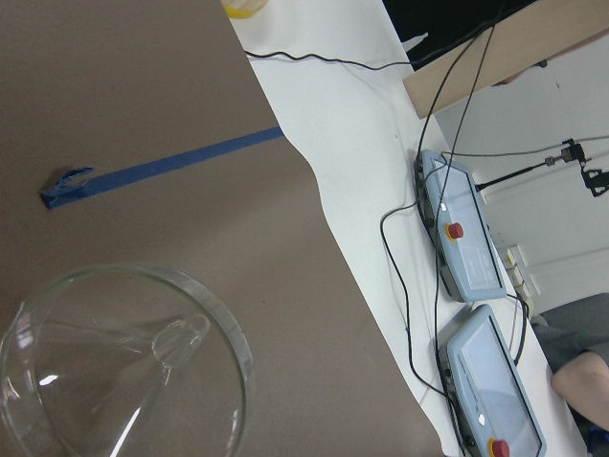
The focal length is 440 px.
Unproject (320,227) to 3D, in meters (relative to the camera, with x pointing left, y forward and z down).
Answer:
(-0.015, 0.415, -0.001)

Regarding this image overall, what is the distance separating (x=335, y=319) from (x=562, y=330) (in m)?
1.405

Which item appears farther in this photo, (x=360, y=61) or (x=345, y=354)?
(x=360, y=61)

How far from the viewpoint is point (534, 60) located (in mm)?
817

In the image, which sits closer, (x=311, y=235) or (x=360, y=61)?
(x=311, y=235)

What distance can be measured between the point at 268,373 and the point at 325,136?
427 mm

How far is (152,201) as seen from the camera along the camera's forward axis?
0.293 m

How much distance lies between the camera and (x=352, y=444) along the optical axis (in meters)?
0.360

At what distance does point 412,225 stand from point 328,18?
15.60 inches

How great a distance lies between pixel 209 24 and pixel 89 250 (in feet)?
0.781

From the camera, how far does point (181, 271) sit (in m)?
0.292

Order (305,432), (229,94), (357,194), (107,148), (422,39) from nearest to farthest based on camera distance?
(107,148)
(305,432)
(229,94)
(357,194)
(422,39)

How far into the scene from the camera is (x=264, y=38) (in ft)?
2.061

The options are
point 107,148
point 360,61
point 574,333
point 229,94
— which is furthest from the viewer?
point 574,333

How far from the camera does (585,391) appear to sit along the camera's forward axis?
3.387 feet

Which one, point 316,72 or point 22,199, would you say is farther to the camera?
point 316,72

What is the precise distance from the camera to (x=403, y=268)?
72.0cm

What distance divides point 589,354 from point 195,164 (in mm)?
1189

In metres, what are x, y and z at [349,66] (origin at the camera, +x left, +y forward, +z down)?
(-0.079, 0.792, -0.288)

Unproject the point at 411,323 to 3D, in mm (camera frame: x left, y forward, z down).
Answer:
(-165, 688, 147)

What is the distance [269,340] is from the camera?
1.083 feet

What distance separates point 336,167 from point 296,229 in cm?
29.8

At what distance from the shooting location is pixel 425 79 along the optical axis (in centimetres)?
92.4
